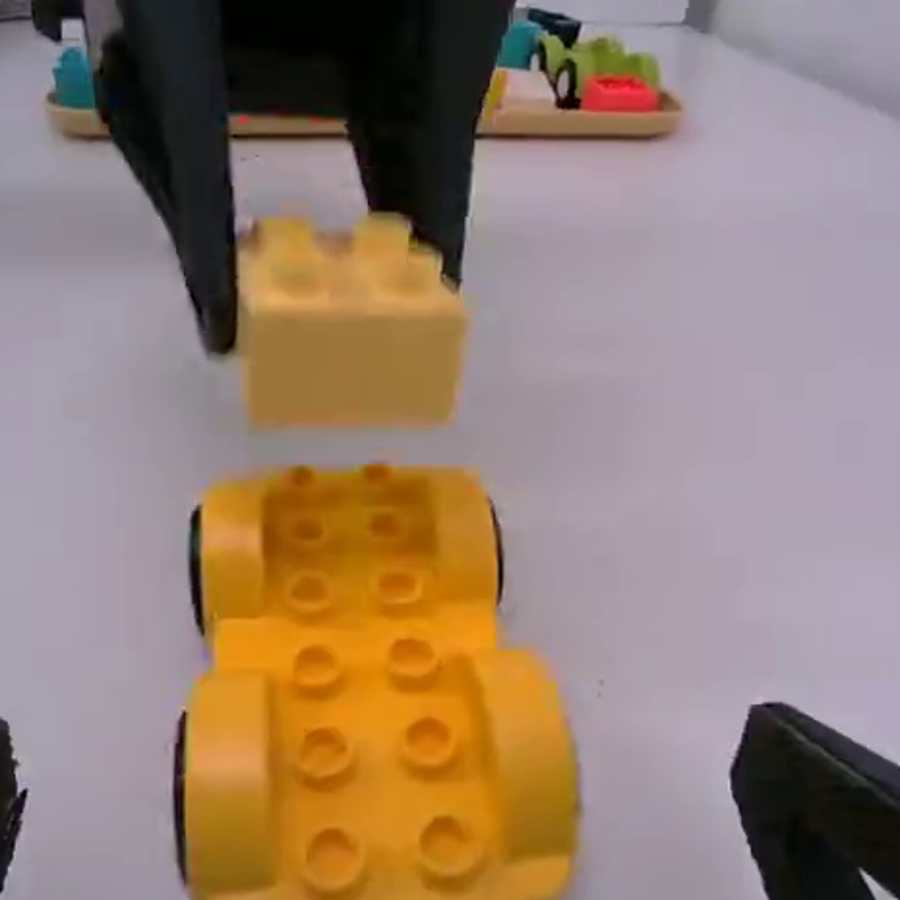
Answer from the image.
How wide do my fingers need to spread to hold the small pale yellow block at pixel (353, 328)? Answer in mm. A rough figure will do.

32

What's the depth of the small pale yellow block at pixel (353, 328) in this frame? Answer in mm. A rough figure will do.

107

